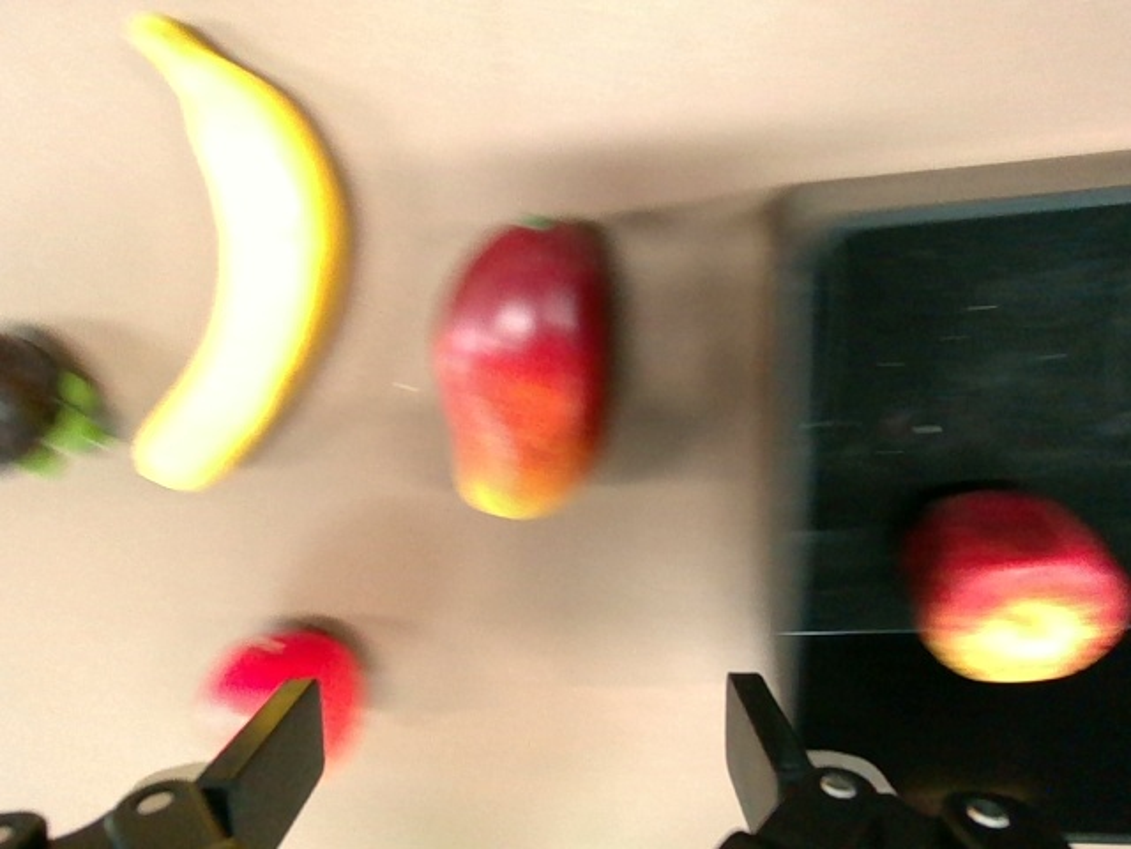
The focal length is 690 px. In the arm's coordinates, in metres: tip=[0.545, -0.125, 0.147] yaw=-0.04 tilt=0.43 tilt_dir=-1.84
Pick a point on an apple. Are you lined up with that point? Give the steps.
Apple: at (1018, 591)
Spot straight below the gripper: (572, 456)
Error right in the picture ~ 0.161 m
Error up in the picture ~ -0.035 m
Picture right, in the arm's axes = (cos(yaw), sin(yaw)) = (cos(-0.04), sin(-0.04)) = (0.999, -0.040)
Picture up, in the arm's axes = (-sin(yaw), cos(yaw)) = (0.040, 0.999)
Move = error right * picture right + error up * picture up = 0.161 * (0.999, -0.040) + (-0.035) * (0.040, 0.999) = (0.159, -0.041) m
Target = tip + move = (0.545, -0.125) + (0.159, -0.041) = (0.704, -0.166) m
Distance to move = sqrt(0.159**2 + (-0.041)**2) = 0.164 m
Lined up (within 0.02 m)? 0.164 >= 0.02, so no
